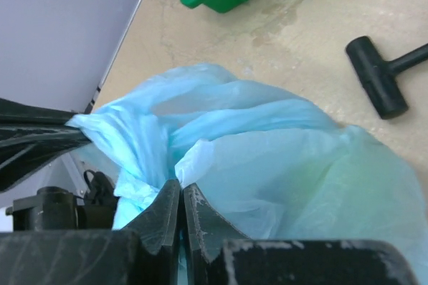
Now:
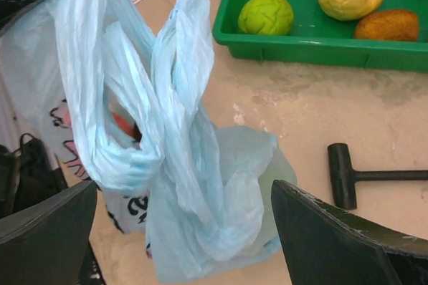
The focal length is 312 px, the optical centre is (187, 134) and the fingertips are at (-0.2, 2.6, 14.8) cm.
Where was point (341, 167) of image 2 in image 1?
[367, 66]
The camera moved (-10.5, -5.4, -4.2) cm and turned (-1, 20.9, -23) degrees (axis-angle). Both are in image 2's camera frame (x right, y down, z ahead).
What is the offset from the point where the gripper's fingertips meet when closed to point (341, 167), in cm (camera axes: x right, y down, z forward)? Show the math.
In image 1: (367, 66)
Lens distortion: small
With the camera's turn undone = (367, 66) rotated by (1, -20.9, 23) degrees = (251, 115)
Disparity in x = 251 - 341 = -90 px
Pixels from centre = 251 - 187 = 64 px
Depth = (focal length * move right - pixels from centre * move ahead) / disparity = (312 * (-10.5) - 64 * (-4.2)) / (-90) = (-3276 - (-268.8)) / (-90) = -3007.2 / (-90) = 33.4 cm
Right of the camera = (x - centre x) * depth / focal length = (341 - 187) * 33.4 / 312 = 16.5 cm
Down from the camera = (y - centre y) * depth / focal length = (167 - 134) * 33.4 / 312 = 3.5 cm
Offset = (right, down, depth) - fingertips = (16.5, 3.5, 33.4) - (-0.2, 2.6, 14.8) = (16.7, 0.9, 18.6) cm
Between the fingers? no
